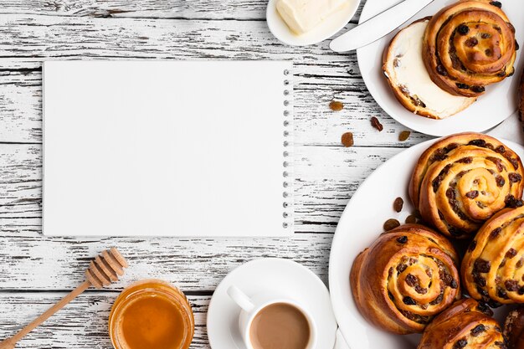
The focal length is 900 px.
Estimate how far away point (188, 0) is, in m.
0.787
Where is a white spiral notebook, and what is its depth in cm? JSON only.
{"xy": [166, 148], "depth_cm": 78.7}
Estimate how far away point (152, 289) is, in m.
0.761
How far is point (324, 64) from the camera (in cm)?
79.1
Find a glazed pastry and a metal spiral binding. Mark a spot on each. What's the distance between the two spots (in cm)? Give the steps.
Glazed pastry: at (405, 279), depth ~ 72.1 cm
Metal spiral binding: at (287, 155), depth ~ 79.0 cm
Offset across the image ~ 13.7 cm
Depth offset = 79.0 - 72.1 = 6.9 cm
Total distance = sqrt(offset across the image**2 + depth offset**2) = sqrt(13.7**2 + 6.9**2) = 15.3 cm
